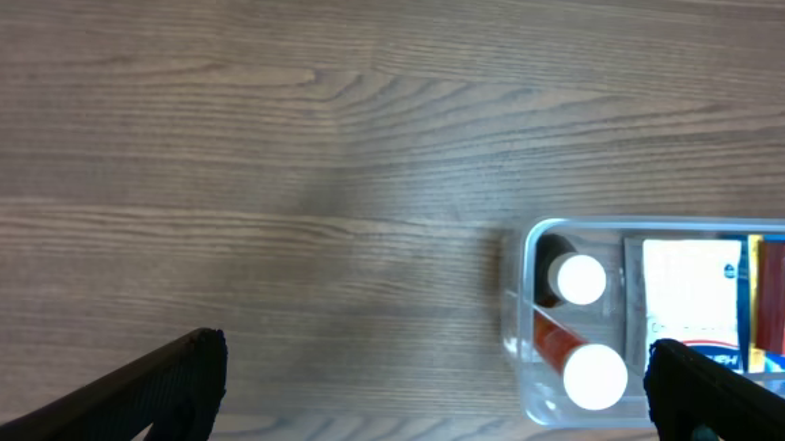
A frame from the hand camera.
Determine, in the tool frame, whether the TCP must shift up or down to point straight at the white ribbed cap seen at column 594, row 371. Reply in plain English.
To aim directly at the white ribbed cap seen at column 594, row 371, the end effector must shift, in its own frame, down.
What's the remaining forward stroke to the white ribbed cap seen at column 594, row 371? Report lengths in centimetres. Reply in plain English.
The white ribbed cap seen at column 594, row 371 is 9.8 centimetres ahead.
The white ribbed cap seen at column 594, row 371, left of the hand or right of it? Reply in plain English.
Should be right.
